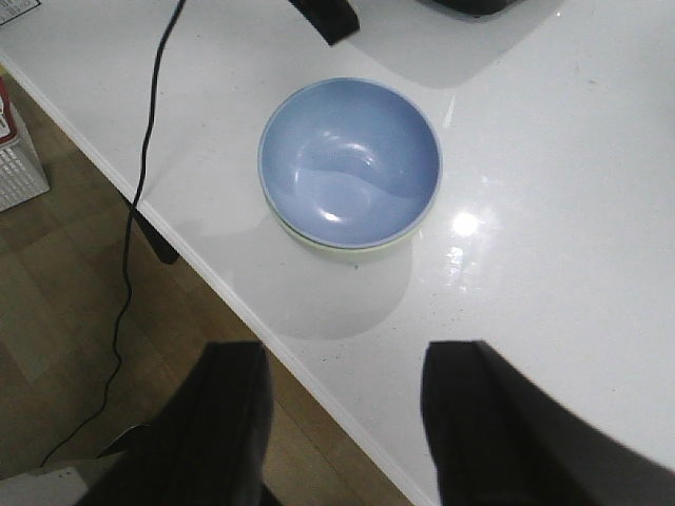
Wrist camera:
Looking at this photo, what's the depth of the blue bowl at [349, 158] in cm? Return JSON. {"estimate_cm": 44.2}
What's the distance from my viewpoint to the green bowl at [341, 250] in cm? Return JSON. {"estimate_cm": 36.3}
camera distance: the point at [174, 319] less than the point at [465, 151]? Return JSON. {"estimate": false}
